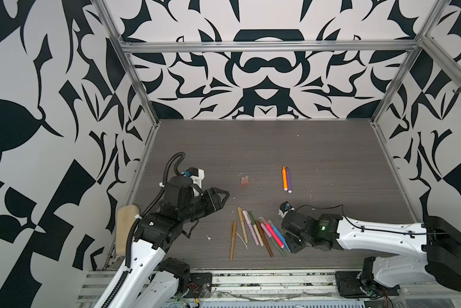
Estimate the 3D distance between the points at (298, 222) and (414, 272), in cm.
27.3
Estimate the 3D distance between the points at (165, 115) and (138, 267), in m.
0.917
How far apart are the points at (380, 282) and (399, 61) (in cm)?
87.5
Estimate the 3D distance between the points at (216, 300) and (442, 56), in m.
1.106
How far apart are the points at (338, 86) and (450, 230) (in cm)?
80.9
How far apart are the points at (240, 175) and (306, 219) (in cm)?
44.1
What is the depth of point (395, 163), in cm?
111.9
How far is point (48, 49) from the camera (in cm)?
63.4
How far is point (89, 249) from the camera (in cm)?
78.5
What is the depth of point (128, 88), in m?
1.049
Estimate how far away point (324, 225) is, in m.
0.587
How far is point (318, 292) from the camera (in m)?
0.744
